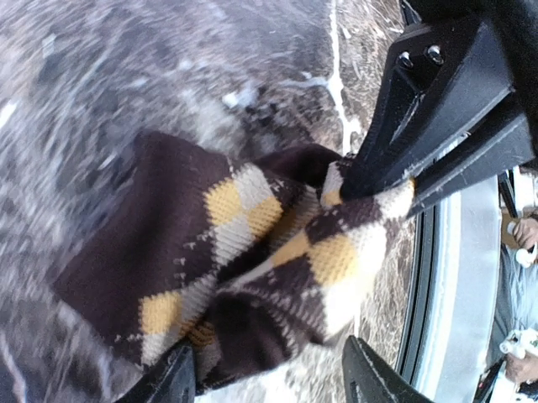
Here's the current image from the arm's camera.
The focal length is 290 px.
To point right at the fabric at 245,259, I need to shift 7 millimeters left and 33 millimeters up.
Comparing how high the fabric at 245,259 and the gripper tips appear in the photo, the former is higher.
